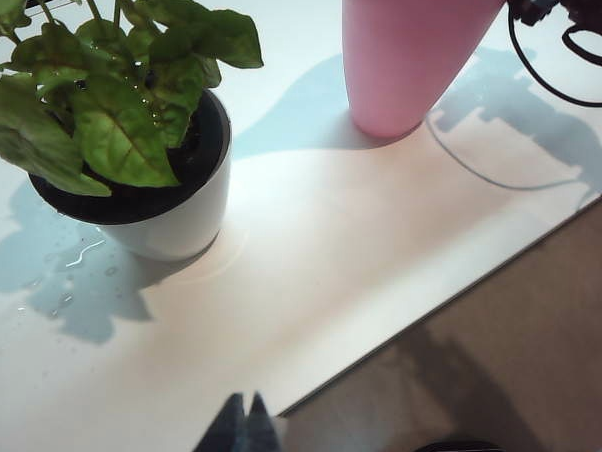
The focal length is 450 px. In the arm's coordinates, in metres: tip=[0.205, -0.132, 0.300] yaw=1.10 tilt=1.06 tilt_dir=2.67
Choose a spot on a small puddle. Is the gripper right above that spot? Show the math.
Small puddle: at (75, 262)
Where the gripper would land: below the picture
Error right in the picture ≈ -0.188 m
Error up in the picture ≈ 0.175 m
Picture right, in the arm's axes = (cos(yaw), sin(yaw)) = (cos(1.10), sin(1.10)) = (0.454, 0.891)
Picture up, in the arm's axes = (-sin(yaw), cos(yaw)) = (-0.891, 0.454)
Move = error right × picture right + error up × picture up = -0.188 × (0.454, 0.891) + 0.175 × (-0.891, 0.454) = (-0.241, -0.088) m
Target = tip + move = (0.205, -0.132) + (-0.241, -0.088) = (-0.036, -0.220) m
Length of the move = √((-0.241)² + (-0.088)²) = 0.257 m
Lined up (within 0.02 m)? 0.257 ≥ 0.02, so no
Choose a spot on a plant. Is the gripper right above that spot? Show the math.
Plant: at (123, 139)
Where the gripper would land: below the picture
Error right in the picture ≈ -0.079 m
Error up in the picture ≈ 0.147 m
Picture right, in the arm's axes = (cos(yaw), sin(yaw)) = (cos(1.10), sin(1.10)) = (0.454, 0.891)
Picture up, in the arm's axes = (-sin(yaw), cos(yaw)) = (-0.891, 0.454)
Move = error right × picture right + error up × picture up = -0.079 × (0.454, 0.891) + 0.147 × (-0.891, 0.454) = (-0.167, -0.004) m
Target = tip + move = (0.205, -0.132) + (-0.167, -0.004) = (0.038, -0.136) m
Length of the move = √((-0.167)² + (-0.004)²) = 0.167 m
Lined up (within 0.02 m)? 0.167 ≥ 0.02, so no
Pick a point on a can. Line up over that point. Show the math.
Can: at (412, 59)
Where the gripper would land: below the picture
Error right in the picture ≈ 0.107 m
Error up in the picture ≈ 0.302 m
Picture right, in the arm's axes = (cos(yaw), sin(yaw)) = (cos(1.10), sin(1.10)) = (0.454, 0.891)
Picture up, in the arm's axes = (-sin(yaw), cos(yaw)) = (-0.891, 0.454)
Move = error right × picture right + error up × picture up = 0.107 × (0.454, 0.891) + 0.302 × (-0.891, 0.454) = (-0.221, 0.232) m
Target = tip + move = (0.205, -0.132) + (-0.221, 0.232) = (-0.016, 0.100) m
Length of the move = √((-0.221)² + 0.232²) = 0.320 m
Lined up before moving (within 0.02 m)? 0.320 ≥ 0.02, so no
